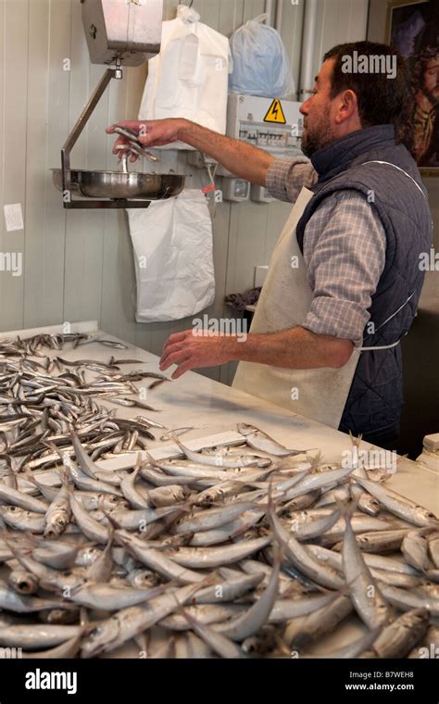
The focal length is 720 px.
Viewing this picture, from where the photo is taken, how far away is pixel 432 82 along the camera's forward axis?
4137 mm

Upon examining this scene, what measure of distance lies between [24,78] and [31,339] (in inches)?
48.2

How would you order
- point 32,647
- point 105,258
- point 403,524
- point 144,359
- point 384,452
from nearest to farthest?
point 32,647
point 403,524
point 384,452
point 144,359
point 105,258

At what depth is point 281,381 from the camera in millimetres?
2781

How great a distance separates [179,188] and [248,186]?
980 mm

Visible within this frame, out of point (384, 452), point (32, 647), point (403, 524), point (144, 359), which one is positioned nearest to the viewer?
point (32, 647)

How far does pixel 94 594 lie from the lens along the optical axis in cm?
132

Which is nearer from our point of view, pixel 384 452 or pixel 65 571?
pixel 65 571

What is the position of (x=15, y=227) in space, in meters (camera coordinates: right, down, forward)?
(-1.00, -0.61, 3.50)

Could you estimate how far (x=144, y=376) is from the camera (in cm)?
291

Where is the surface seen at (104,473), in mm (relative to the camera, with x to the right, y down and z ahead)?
(-303, 320, 1883)

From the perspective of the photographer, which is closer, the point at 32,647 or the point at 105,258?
the point at 32,647

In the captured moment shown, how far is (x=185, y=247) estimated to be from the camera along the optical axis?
3.92 m

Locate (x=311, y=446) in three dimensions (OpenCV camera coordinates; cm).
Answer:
(29, 29, 222)

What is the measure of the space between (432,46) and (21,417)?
10.7ft

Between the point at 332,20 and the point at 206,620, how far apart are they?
409 centimetres

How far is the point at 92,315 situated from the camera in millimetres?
3854

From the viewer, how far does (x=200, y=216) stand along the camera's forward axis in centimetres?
397

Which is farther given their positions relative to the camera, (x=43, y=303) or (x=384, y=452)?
(x=43, y=303)

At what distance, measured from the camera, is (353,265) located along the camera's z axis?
227 centimetres

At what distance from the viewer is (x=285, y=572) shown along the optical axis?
1.45 m

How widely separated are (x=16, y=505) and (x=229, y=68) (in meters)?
2.86

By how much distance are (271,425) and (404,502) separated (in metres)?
0.72
